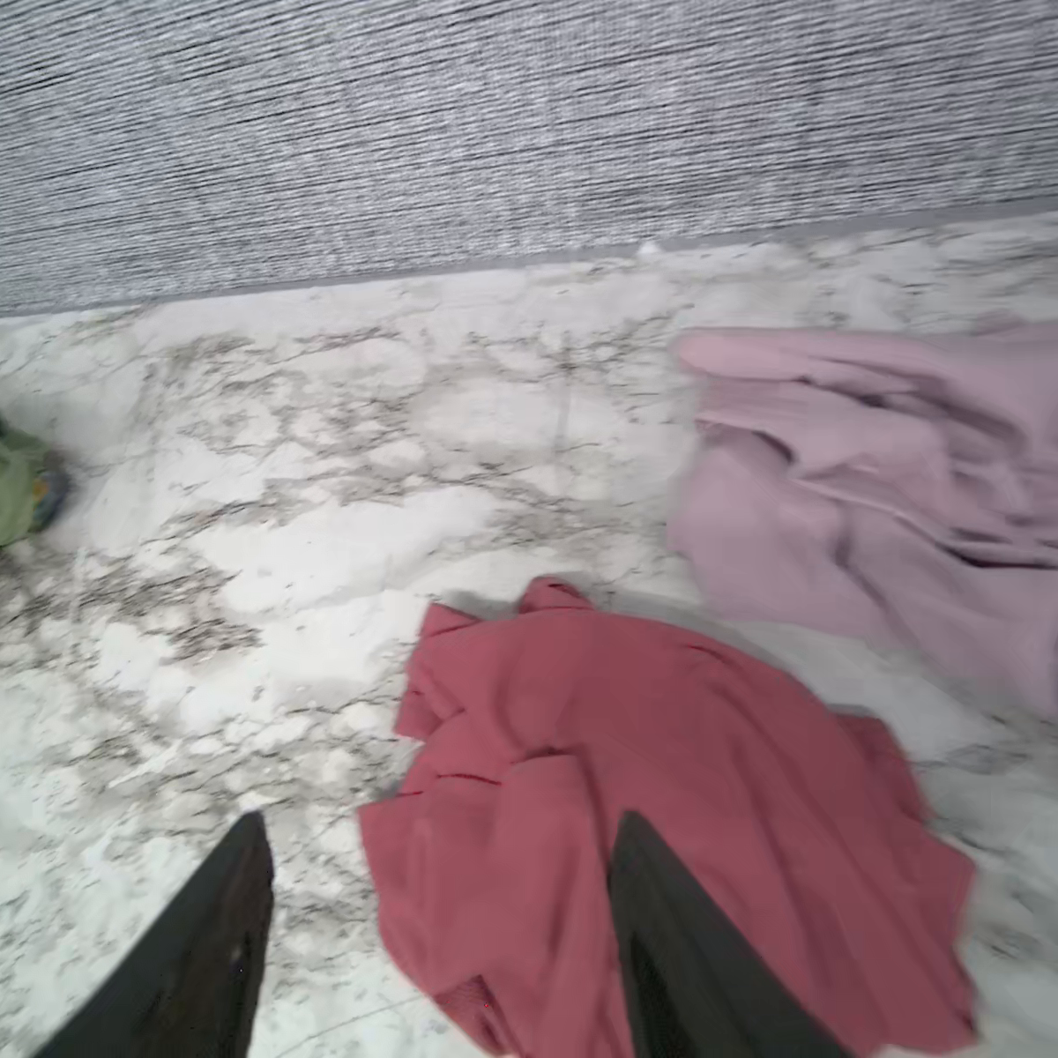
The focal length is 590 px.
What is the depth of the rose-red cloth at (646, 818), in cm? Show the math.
Real size ≈ 23.4 cm
Endpoints: (358, 818), (927, 818)
Size in pixels = 927 - 358 = 569 px
Distance = focal length · real size / size in pixels = 590 · 23.4 / 569 = 24.3 cm
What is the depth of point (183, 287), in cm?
63.7
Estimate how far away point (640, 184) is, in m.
0.46
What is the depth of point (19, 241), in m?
0.63
